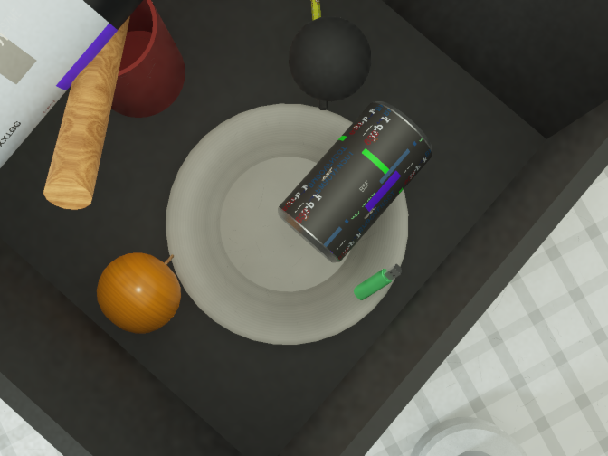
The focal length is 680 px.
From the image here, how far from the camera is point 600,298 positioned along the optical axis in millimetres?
586

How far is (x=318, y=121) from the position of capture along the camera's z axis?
0.59m

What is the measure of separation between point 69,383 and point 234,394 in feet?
0.59

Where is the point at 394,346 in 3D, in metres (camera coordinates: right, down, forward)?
(0.063, 0.083, 0.476)

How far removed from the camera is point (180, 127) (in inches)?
23.69

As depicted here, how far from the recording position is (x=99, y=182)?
0.60 meters

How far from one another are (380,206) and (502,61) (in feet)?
0.50

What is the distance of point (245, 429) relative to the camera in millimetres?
577

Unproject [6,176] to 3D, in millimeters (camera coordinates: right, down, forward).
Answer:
(-258, -44, 600)

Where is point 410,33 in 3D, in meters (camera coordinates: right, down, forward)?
(0.095, -0.174, 0.607)

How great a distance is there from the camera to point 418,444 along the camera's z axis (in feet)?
1.85

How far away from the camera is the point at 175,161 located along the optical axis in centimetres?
59.9

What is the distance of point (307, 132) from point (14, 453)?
36.8cm

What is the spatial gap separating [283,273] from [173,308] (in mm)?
98

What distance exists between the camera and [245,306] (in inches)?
22.65

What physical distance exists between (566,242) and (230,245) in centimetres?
29.5

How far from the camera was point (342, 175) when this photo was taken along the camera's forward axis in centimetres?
51.6

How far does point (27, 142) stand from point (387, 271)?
0.33 m
